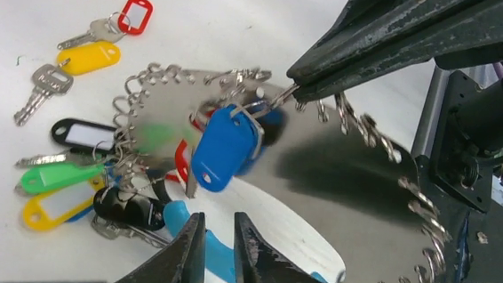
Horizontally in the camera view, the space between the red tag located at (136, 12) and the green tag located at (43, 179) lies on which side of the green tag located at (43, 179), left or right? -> right
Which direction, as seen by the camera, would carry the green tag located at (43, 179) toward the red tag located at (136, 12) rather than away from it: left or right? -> right
